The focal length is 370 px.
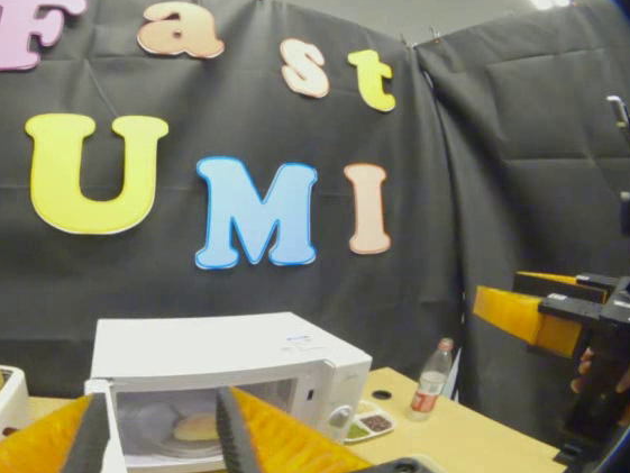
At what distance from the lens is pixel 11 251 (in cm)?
55.7

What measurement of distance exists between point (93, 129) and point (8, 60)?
1.110 feet

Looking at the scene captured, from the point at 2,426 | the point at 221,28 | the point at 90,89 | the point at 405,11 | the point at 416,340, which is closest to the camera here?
the point at 2,426

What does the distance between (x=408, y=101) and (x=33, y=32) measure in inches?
51.05

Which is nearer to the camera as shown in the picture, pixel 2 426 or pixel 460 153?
pixel 2 426

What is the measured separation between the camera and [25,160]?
1.893 feet

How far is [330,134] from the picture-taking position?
1077 millimetres

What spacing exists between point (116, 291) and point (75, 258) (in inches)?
5.10

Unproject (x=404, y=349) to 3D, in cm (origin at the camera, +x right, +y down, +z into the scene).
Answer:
(35.3, 43.5, 120.7)

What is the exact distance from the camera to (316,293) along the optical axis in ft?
3.386

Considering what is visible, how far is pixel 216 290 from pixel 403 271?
2.161 feet

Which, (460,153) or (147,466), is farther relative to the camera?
(460,153)

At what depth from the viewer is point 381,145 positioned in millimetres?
1205

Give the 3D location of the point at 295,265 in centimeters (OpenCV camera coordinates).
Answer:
(-5.1, 9.1, 99.7)

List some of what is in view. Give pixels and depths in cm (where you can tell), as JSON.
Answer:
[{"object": "pale wooden table", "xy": [458, 456]}, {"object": "white microwave", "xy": [228, 355], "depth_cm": 48.4}, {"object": "small bottle", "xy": [431, 378], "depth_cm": 74.0}, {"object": "round flat bun", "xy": [197, 427], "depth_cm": 55.3}]

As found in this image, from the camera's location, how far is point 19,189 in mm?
569

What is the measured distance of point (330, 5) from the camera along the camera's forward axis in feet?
3.731

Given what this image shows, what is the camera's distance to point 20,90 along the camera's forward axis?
0.565 metres
